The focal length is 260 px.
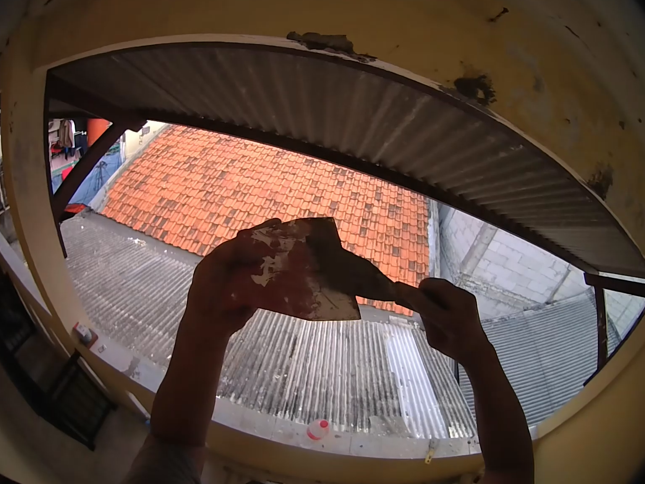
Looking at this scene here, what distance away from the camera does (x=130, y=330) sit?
2.042 m

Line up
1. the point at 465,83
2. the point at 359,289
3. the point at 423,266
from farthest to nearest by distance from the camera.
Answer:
the point at 423,266
the point at 465,83
the point at 359,289

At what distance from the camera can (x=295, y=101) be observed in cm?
74.0

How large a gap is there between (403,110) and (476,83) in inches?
13.24

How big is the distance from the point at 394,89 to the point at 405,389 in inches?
118.71

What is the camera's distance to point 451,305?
0.273 m

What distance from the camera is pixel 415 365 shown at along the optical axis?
2920 mm

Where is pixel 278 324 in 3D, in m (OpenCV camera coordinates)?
(-0.571, 1.077, 3.217)

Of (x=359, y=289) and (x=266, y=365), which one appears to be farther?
(x=266, y=365)

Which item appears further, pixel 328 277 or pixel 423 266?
pixel 423 266

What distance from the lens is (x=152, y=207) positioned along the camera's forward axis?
13.583 ft

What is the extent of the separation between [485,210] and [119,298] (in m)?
3.702

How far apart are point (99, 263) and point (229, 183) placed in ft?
9.742

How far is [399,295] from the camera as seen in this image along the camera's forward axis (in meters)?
0.287

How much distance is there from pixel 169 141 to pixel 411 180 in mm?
6469

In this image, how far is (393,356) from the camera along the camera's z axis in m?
2.984

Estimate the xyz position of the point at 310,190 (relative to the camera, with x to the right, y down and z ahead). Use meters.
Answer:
(-0.231, -1.012, 5.066)

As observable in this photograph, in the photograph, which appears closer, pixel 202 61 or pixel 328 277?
pixel 328 277

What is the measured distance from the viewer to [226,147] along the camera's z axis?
5.454 metres

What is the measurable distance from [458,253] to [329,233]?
5.214 metres

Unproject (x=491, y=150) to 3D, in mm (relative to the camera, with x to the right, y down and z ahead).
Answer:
(491, -260, 602)

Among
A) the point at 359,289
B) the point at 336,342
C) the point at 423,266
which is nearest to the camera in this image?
the point at 359,289

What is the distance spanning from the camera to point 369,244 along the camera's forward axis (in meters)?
4.658
